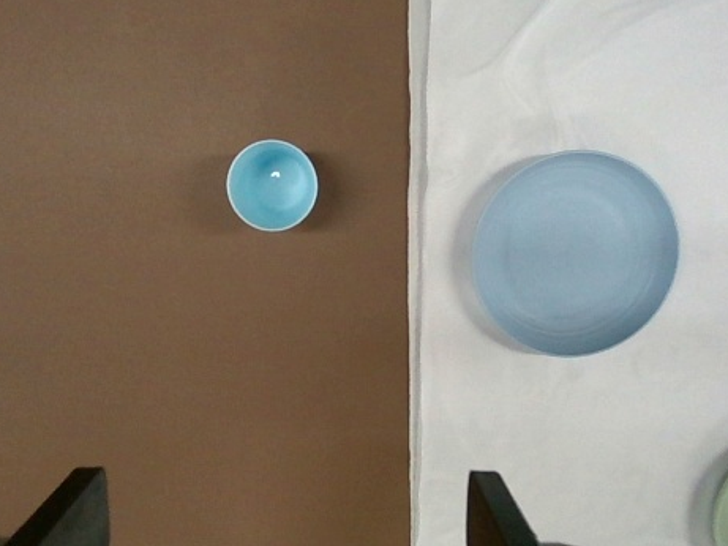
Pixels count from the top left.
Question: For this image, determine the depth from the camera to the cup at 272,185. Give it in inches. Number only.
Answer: 22.6

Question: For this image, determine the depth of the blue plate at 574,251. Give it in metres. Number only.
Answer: 0.608

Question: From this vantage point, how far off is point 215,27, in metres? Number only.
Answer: 0.565

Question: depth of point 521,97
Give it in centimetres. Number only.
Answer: 58.6

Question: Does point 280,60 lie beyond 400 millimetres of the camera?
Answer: Yes

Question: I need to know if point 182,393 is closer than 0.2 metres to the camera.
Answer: No

